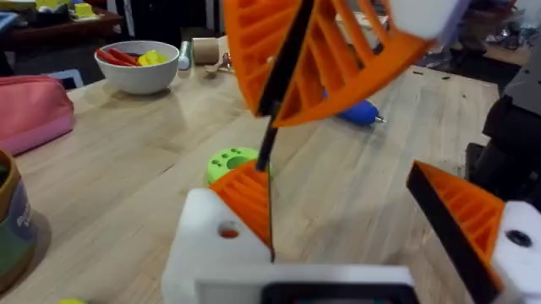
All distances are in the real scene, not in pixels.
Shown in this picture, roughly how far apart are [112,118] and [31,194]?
7.50 inches

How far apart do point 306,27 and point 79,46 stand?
12.377ft

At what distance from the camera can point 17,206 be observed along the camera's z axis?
26.7 cm

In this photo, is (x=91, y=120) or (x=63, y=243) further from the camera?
(x=91, y=120)

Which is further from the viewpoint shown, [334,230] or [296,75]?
[334,230]

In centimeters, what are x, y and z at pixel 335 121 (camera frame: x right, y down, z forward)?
(12.7, -6.4, 58.3)

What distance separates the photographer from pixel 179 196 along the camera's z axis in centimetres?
39.4

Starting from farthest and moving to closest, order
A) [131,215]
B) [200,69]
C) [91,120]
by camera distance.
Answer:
[200,69] > [91,120] > [131,215]

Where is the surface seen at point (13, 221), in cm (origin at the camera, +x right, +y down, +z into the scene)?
(-21.8, 5.7, 26.3)

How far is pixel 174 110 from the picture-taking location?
22.51 inches

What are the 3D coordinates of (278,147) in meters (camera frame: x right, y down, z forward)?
(0.017, -0.013, 0.498)

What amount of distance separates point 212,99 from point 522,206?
21.26 inches

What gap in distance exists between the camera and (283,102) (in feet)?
0.45

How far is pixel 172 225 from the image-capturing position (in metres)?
0.36

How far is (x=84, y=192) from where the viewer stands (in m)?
0.39

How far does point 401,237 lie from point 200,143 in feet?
1.04

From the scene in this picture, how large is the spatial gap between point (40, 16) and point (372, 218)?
57.64 inches

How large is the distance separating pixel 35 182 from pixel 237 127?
0.967ft

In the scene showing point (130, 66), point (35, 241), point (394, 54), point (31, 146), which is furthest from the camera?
point (130, 66)

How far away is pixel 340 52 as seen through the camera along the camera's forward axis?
0.392 ft

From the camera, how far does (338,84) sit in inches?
4.89

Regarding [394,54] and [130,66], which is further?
[130,66]

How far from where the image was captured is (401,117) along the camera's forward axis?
2.024ft
